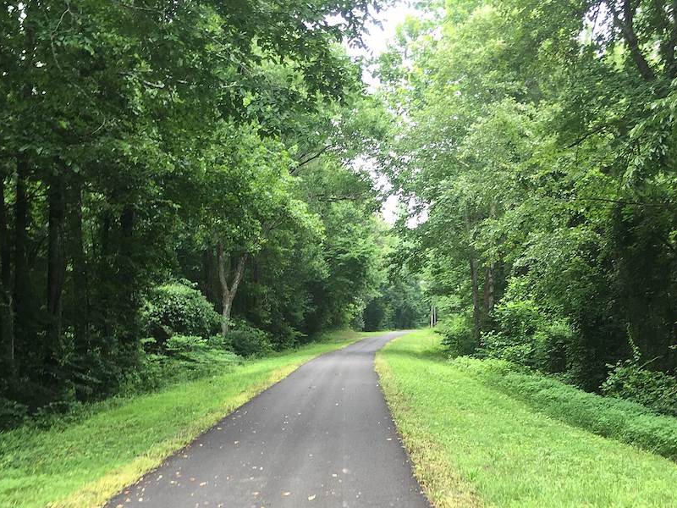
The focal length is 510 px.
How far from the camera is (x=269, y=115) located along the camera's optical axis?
24.6ft

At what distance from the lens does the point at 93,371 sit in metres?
12.1

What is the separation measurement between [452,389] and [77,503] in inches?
347

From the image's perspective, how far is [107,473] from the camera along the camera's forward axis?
577 centimetres

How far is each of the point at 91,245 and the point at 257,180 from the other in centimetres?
534

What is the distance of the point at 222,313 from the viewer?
2492cm

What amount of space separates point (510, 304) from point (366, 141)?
11.4 metres

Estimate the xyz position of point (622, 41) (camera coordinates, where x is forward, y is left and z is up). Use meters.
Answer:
(11.63, -6.49, 4.85)

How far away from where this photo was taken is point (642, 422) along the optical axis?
8.13 m

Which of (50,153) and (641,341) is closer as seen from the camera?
(50,153)

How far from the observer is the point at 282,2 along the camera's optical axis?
7.27m

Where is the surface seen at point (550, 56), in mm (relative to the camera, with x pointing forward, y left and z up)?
(12314, -5136, 4788)

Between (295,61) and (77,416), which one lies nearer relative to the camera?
(295,61)

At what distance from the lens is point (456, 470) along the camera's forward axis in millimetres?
5575

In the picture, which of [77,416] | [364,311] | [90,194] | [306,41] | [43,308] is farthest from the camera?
[364,311]

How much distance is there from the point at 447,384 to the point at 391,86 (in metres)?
19.4

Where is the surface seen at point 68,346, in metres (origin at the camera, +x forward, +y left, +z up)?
(12.16, 6.47, -2.22)

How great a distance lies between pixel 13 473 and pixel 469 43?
62.2ft

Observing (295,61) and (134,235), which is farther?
(134,235)

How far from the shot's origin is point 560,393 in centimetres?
1084

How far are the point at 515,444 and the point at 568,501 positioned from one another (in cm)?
215

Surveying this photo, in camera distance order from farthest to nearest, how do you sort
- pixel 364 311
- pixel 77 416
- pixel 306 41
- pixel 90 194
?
pixel 364 311 > pixel 90 194 > pixel 77 416 > pixel 306 41

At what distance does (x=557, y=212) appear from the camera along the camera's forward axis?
12.1 meters
